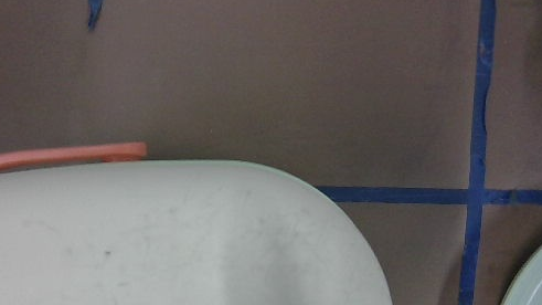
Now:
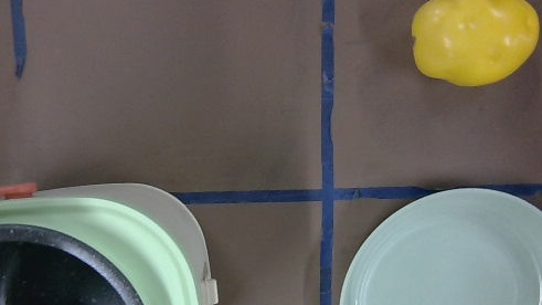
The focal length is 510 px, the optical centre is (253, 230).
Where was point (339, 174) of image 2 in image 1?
[492, 170]
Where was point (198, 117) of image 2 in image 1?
[317, 90]
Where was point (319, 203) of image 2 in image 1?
[463, 207]
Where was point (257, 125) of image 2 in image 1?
[392, 103]
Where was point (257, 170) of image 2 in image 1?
[388, 161]
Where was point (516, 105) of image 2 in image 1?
out of view
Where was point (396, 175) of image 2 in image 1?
out of view
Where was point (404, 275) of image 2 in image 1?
out of view
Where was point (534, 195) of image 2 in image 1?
out of view
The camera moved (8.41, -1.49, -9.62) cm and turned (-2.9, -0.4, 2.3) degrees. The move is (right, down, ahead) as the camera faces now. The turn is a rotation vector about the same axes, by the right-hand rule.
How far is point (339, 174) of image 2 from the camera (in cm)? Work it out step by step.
In image 1: (492, 170)
Lens distortion: small
Corrected for the turn = (492, 170) rotated by (2.9, 0.4, -2.3) degrees = (495, 134)
Disparity in x = 495 - 339 = 156 px
Pixels from centre = 495 - 253 = 242 px
Depth = (focal length × move right - pixels from centre × move ahead) / disparity = (510 × 8.41 - 242 × (-9.62)) / 156 = (4289.1 - (-2328.04)) / 156 = 6617.14 / 156 = 42.4 cm
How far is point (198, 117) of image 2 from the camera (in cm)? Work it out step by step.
In image 1: (317, 90)
Lens distortion: small
Corrected for the turn = (317, 90) rotated by (2.9, 0.4, -2.3) degrees = (315, 59)
Disparity in x = 315 - 198 = 117 px
Pixels from centre = 315 - 253 = 62 px
Depth = (focal length × move right - pixels from centre × move ahead) / disparity = (510 × 8.41 - 62 × (-9.62)) / 117 = (4289.1 - (-596.44)) / 117 = 4885.54 / 117 = 41.8 cm
